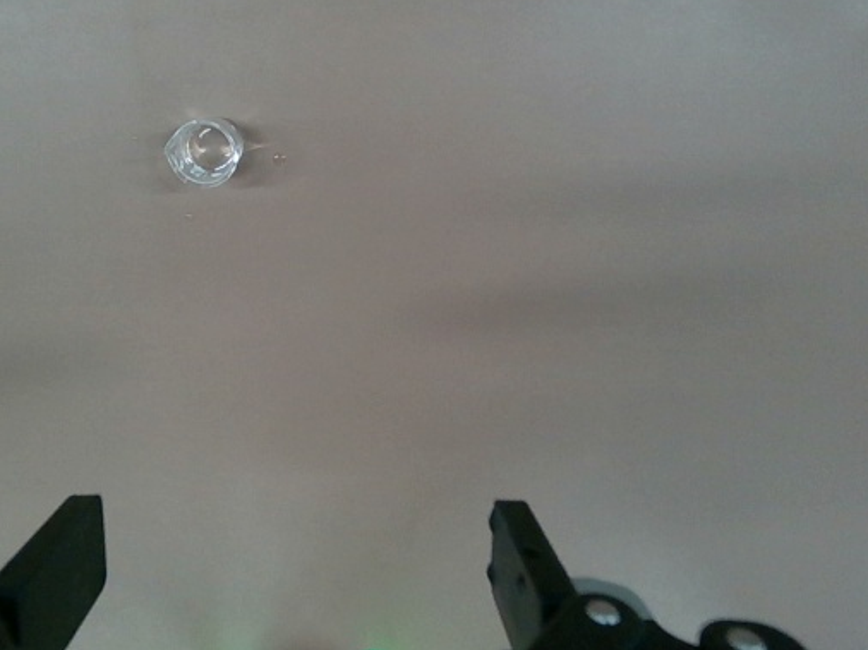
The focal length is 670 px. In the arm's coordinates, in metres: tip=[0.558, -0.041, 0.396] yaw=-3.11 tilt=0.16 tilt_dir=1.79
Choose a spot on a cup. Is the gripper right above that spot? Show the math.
Cup: at (203, 153)
Where the gripper would land: (314, 215)
Error right in the picture ≈ -0.086 m
Error up in the picture ≈ 0.052 m
Picture right, in the arm's axes = (cos(yaw), sin(yaw)) = (cos(-3.11), sin(-3.11)) = (-1.000, -0.032)
Picture up, in the arm's axes = (-sin(yaw), cos(yaw)) = (0.032, -1.000)
Move = error right × picture right + error up × picture up = -0.086 × (-1.000, -0.032) + 0.052 × (0.032, -1.000) = (0.088, -0.049) m
Target = tip + move = (0.558, -0.041) + (0.088, -0.049) = (0.646, -0.090) m
Distance to move = √(0.088² + (-0.049)²) = 0.101 m
Lined up (within 0.02 m)? 0.101 ≥ 0.02, so no
